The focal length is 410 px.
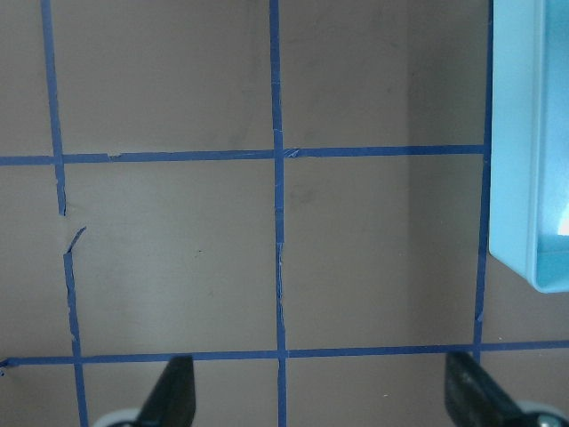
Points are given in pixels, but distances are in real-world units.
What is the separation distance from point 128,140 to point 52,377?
0.305m

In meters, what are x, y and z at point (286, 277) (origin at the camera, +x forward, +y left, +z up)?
(0.488, 0.000, -0.076)

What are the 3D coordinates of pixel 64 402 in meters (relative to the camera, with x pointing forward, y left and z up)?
(0.507, 0.274, -0.233)

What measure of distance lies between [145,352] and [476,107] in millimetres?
479

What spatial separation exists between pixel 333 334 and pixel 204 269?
0.174 m

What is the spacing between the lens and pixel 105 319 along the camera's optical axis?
0.492 meters

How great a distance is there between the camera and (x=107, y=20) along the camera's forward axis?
440 millimetres

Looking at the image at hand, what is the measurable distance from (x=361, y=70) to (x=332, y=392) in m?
0.384

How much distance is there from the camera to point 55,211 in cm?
47.1

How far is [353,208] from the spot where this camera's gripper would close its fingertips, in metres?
0.329

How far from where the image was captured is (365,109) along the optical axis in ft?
1.508

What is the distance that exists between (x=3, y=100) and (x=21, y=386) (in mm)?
341

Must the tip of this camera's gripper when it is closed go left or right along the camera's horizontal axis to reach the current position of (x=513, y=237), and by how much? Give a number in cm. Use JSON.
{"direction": "right", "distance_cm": 22.1}

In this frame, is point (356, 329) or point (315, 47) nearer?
point (315, 47)

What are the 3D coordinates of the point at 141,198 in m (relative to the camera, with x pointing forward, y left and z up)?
(0.470, 0.164, 0.017)

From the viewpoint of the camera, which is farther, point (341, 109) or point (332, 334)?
point (332, 334)

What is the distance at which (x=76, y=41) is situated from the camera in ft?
1.453

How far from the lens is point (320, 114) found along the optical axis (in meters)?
0.460

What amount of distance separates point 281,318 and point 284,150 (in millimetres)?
199

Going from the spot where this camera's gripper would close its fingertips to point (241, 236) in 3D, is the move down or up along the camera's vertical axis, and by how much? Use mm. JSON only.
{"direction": "up", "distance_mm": 31}

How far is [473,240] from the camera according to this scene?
1.592 feet

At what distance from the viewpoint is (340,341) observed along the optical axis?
19.74 inches

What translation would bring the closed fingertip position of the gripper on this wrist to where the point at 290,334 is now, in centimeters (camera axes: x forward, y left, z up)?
(33.9, 0.7, -8.9)

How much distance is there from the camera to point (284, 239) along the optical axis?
481 millimetres
